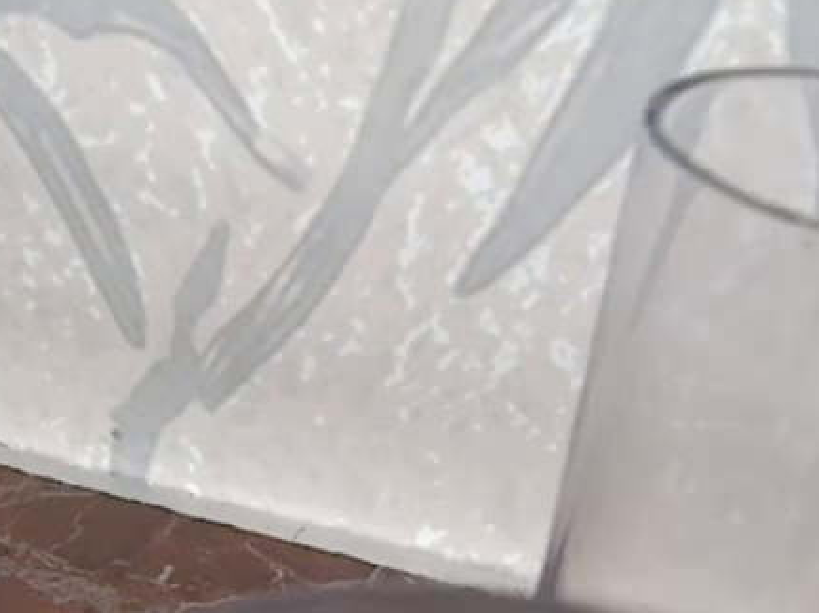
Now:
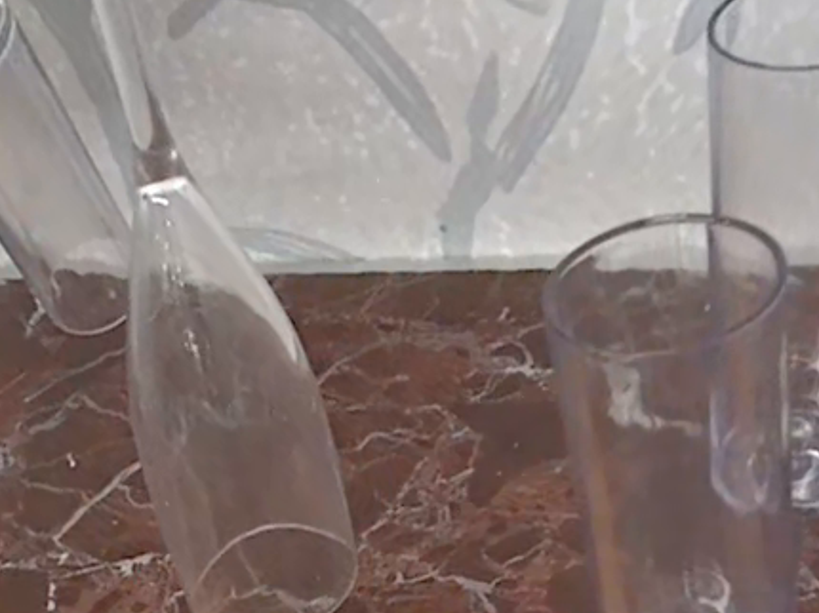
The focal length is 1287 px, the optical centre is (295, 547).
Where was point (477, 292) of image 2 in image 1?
[138, 533]
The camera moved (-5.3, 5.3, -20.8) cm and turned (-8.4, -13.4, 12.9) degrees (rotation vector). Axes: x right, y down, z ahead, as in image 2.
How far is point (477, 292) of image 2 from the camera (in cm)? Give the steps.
Same point in image 1: (138, 533)
Lens distortion: small, but non-square pixels can throw off triangulation
Depth ≈ 69.4 cm
